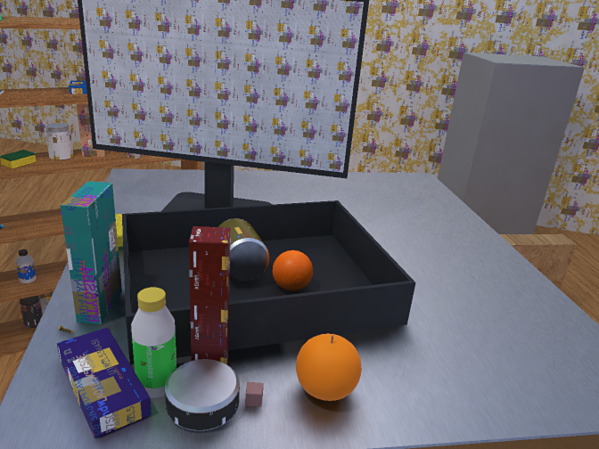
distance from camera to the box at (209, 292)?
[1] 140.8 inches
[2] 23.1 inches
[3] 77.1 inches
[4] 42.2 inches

[2]

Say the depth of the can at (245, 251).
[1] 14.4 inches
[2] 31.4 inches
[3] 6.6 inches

[2]

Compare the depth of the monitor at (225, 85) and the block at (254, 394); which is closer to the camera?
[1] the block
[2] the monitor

[1]

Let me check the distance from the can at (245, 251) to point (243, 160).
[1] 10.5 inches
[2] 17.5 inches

[1]

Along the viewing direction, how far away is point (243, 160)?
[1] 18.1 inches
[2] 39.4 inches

[2]

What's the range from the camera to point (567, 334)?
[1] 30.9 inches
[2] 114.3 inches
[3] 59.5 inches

[1]

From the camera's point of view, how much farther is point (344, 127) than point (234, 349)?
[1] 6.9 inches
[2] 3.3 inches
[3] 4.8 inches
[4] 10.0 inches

[4]

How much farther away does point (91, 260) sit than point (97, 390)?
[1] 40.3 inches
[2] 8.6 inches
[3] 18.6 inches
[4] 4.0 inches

[4]

